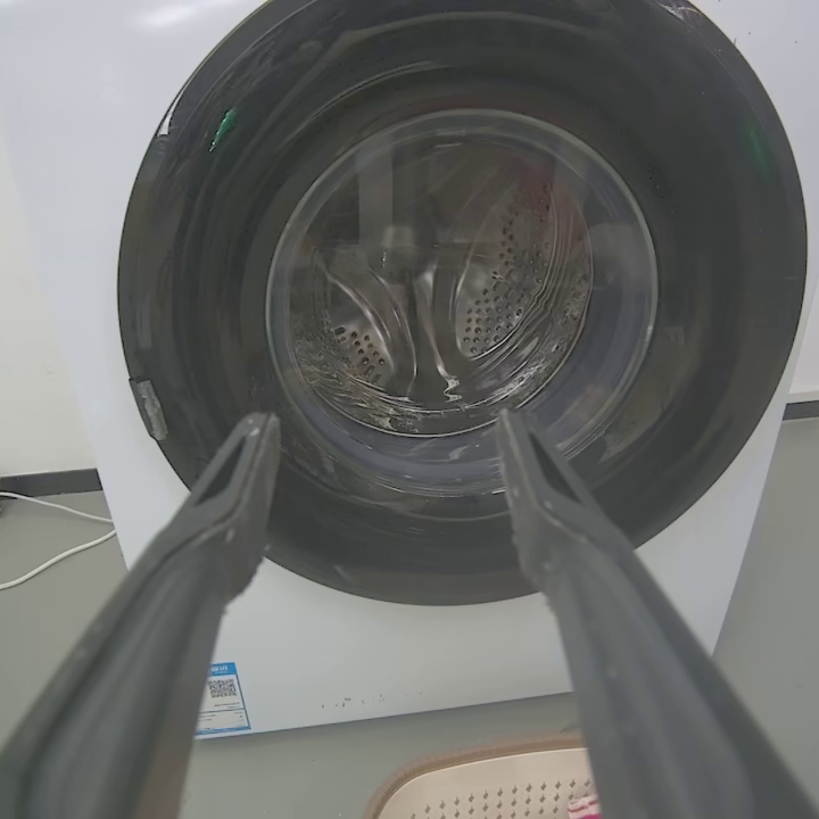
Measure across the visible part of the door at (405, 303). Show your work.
Actual span ≈ 48.3 cm
Opposite edges: (118, 303), (800, 303)
Apparent span = 800 - 118 = 682 px
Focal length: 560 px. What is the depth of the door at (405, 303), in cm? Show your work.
Depth = focal length · actual span / apparent span = 560 · 48.3 / 682 = 39.7 cm
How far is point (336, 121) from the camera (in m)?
0.36
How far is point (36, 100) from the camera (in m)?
0.35
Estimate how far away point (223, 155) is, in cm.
35.2
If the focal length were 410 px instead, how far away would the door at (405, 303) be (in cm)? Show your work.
Depth = focal length · actual span / apparent span = 410 · 48.3 / 682 = 29.0 cm
